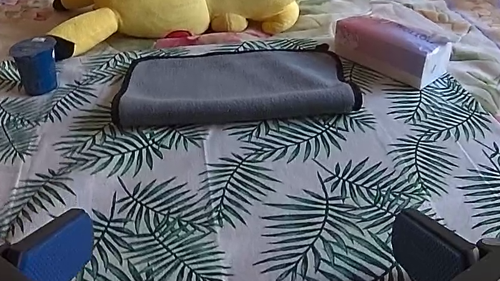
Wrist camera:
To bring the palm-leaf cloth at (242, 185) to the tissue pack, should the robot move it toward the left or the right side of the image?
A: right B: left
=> A
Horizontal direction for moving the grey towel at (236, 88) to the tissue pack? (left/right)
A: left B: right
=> B
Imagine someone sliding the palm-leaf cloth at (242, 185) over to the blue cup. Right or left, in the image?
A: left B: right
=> A
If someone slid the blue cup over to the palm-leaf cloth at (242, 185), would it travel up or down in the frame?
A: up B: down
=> B
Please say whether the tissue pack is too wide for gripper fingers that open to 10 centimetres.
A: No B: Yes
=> A
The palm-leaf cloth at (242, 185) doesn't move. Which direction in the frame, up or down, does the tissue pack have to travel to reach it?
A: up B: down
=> B
